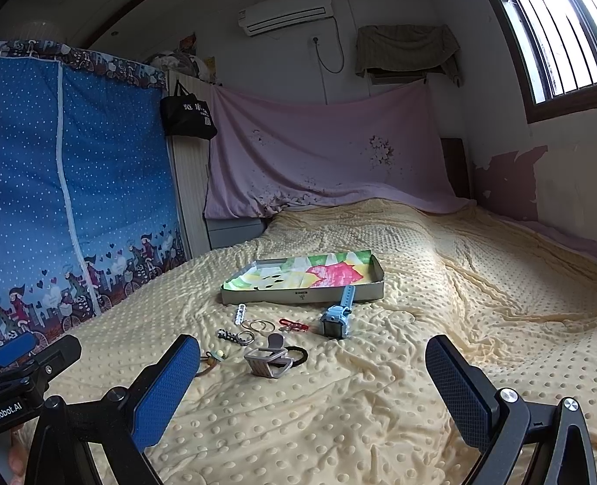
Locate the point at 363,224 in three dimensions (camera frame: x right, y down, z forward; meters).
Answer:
(0.309, -0.088, 1.243)

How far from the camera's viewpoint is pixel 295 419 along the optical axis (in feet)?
0.797

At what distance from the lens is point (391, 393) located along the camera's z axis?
256mm

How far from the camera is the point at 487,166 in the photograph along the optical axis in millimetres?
1366

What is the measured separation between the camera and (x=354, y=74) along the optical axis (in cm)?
174.8

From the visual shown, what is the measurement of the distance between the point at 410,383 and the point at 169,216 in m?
1.453

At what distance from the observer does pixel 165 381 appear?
0.249 ft

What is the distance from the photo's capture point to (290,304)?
53.7 centimetres

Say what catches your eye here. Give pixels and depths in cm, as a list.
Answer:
- shallow box (304, 297): 51.9 cm
- blue watch (338, 317): 38.5 cm
- red clip (294, 325): 46.3 cm

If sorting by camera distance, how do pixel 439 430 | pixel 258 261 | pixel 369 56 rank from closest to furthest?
pixel 439 430 < pixel 258 261 < pixel 369 56

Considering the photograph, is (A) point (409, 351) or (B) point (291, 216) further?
(B) point (291, 216)

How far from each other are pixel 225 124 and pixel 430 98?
5.204 feet

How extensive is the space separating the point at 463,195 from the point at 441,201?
328 millimetres

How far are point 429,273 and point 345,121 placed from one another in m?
1.554

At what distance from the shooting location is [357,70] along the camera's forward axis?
5.452 ft

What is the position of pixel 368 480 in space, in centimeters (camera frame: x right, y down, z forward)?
(5.9, 20.8, 15.8)

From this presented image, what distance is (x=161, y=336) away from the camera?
429mm

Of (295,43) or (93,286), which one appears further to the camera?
(295,43)
